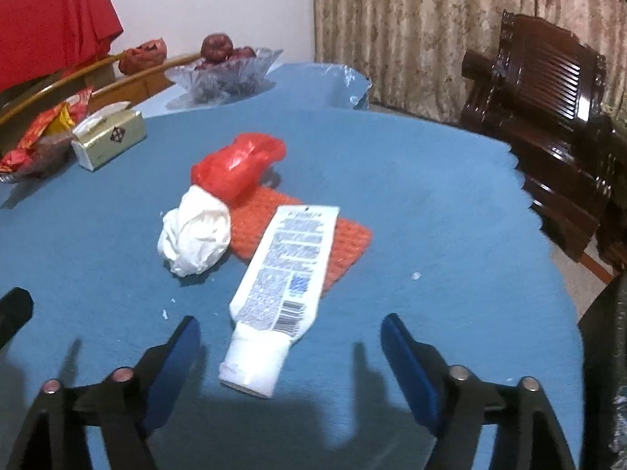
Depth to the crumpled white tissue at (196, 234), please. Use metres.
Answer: 0.162
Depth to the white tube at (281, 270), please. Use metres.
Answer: 0.164
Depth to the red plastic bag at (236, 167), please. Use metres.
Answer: 0.197
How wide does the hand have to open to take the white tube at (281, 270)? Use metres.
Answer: 0.048
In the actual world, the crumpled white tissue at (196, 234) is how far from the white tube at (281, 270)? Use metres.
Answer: 0.057
